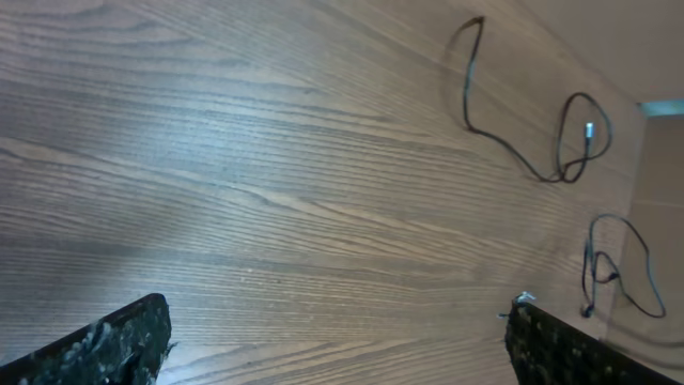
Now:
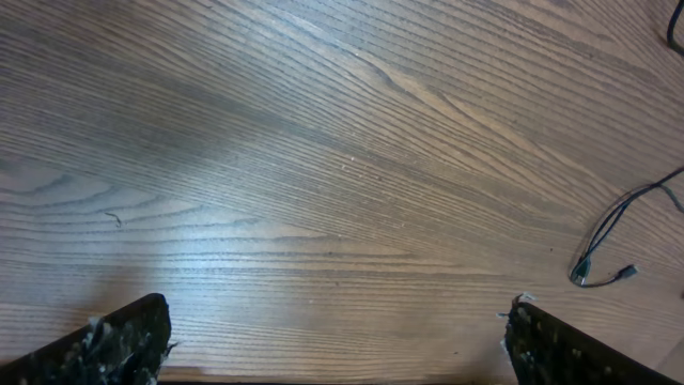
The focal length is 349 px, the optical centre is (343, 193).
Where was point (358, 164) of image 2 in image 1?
[256, 273]
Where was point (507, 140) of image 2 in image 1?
[379, 223]
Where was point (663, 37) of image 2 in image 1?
[466, 127]
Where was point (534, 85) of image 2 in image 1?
[386, 177]
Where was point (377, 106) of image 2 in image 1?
[261, 222]
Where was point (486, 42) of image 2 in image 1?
[337, 156]
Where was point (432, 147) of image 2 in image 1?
[317, 243]
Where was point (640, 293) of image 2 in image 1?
hidden
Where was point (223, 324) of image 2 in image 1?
out of view
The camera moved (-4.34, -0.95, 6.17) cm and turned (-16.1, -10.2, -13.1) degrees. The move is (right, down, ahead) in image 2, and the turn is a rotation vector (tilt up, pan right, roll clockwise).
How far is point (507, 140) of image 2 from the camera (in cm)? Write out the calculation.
Same point in image 1: (379, 223)
Lens distortion: small
Without the rotation = (379, 223) rotated by (16.1, 10.2, 13.1) degrees = (448, 139)
Parallax in x = 448 − 507 = -59 px
Pixels from centre = 448 − 343 = 105 px
Depth = (focal length × move right − pixels from centre × move ahead) ÷ parallax = (349 × (-4.34) − 105 × 6.17) ÷ (-59) = (-1514.66 − 647.85) ÷ (-59) = -2162.51 ÷ (-59) = 36.7 cm
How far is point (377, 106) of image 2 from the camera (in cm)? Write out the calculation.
Same point in image 1: (261, 222)
Lens distortion: small
Without the rotation = (261, 222) rotated by (16.1, 10.2, 13.1) degrees = (330, 112)
Parallax in x = 330 − 377 = -47 px
Pixels from centre = 330 − 343 = -13 px
Depth = (focal length × move right − pixels from centre × move ahead) ÷ parallax = (349 × (-4.34) − (-13) × 6.17) ÷ (-47) = (-1514.66 − (-80.21)) ÷ (-47) = -1434.45 ÷ (-47) = 30.5 cm
